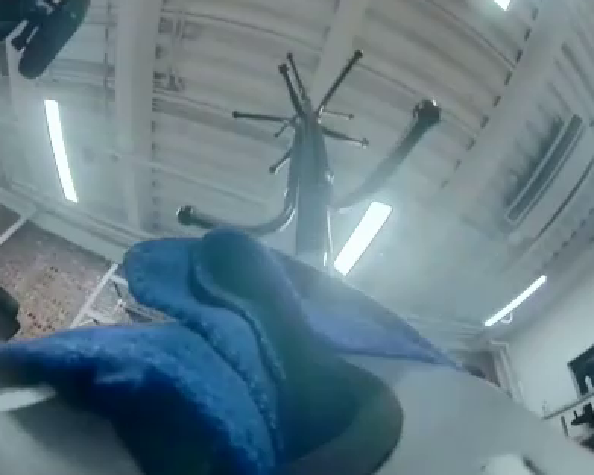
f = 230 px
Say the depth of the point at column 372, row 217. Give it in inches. About 73.8 in
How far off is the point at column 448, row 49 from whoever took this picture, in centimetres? About 140.3 cm
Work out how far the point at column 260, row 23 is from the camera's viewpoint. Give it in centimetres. About 136.6 cm
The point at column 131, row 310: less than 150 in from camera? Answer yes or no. Yes
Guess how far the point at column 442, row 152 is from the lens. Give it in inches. About 81.0 in
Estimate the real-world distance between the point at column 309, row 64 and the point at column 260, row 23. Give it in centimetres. About 52.7 cm
